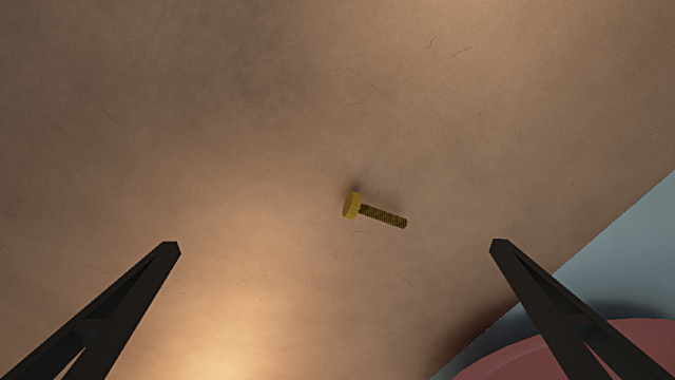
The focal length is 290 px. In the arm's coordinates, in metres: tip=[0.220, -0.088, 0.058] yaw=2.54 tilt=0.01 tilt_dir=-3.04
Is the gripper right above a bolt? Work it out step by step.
Bolt: at (355, 207)
Spot straight below the gripper: (334, 185)
Offset right in the picture ≈ 0.009 m
Offset up in the picture ≈ -0.004 m
Picture right, in the arm's axes = (cos(yaw), sin(yaw)) = (cos(2.54), sin(2.54)) = (-0.824, 0.566)
Picture up, in the arm's axes = (-sin(yaw), cos(yaw)) = (-0.566, -0.824)
Move = offset right × picture right + offset up × picture up = 0.009 × (-0.824, 0.566) + (-0.004) × (-0.566, -0.824) = (-0.005, 0.008) m
New position = tip + move = (0.220, -0.088) + (-0.005, 0.008) = (0.215, -0.080) m
Length of the move = √((-0.005)² + 0.008²) = 0.009 m
Lined up (within 0.02 m)? 0.009 < 0.02, so yes
